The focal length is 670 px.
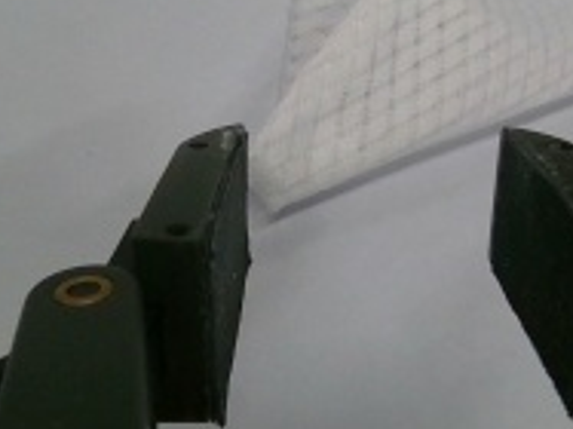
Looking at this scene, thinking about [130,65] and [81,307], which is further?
[130,65]

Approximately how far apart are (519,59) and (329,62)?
0.056 m

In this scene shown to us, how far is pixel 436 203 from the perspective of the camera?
0.528 feet

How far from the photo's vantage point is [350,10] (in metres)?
0.174

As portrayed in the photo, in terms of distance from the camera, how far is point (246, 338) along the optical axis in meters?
0.138

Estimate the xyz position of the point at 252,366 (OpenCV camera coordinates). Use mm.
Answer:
(-7, 30, 137)

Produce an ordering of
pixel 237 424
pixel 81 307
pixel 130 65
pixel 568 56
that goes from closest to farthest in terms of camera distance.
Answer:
pixel 81 307
pixel 237 424
pixel 130 65
pixel 568 56

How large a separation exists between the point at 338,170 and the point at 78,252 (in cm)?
6.1

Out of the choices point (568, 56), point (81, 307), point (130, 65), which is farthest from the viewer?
point (568, 56)

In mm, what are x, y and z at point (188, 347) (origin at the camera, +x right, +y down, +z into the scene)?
(-12, 16, 81)

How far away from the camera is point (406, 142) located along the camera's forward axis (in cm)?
16.4

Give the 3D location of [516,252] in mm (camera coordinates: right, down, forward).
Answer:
(34, 6, 98)

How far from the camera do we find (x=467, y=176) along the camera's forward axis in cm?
16.6

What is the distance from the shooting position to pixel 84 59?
5.95 inches

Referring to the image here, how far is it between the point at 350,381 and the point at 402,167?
0.175 feet

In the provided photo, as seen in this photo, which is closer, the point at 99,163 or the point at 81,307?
the point at 81,307

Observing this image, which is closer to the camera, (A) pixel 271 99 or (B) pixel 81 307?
(B) pixel 81 307

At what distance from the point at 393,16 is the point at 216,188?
0.106 meters

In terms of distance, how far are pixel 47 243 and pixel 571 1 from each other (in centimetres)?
16.5

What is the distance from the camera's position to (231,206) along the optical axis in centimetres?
9.3

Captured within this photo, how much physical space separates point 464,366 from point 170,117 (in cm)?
8.6

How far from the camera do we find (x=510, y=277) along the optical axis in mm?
100

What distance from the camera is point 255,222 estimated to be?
0.148 meters
